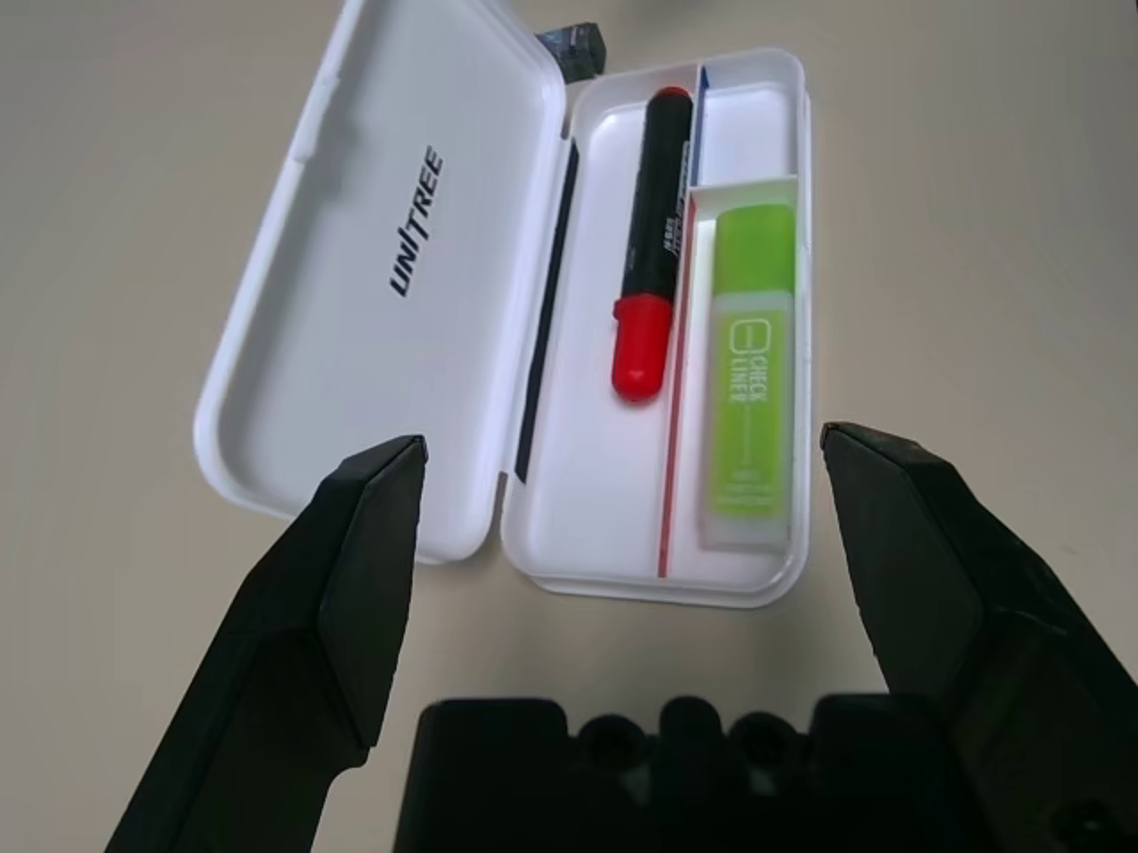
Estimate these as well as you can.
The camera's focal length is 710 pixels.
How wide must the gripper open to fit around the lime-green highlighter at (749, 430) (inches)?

1 inch

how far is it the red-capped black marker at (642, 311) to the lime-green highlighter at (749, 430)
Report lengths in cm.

5 centimetres

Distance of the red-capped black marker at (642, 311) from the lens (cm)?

22 centimetres

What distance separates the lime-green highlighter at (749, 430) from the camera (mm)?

201 millimetres

